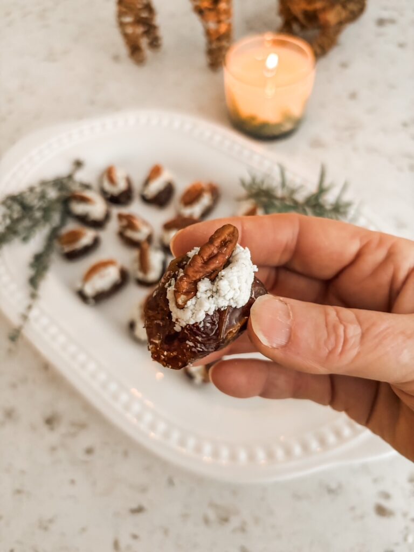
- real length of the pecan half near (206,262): 31 millimetres.
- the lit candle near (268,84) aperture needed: 57 millimetres.
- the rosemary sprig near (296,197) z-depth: 351 millimetres.
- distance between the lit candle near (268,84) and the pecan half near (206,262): 174 millimetres.
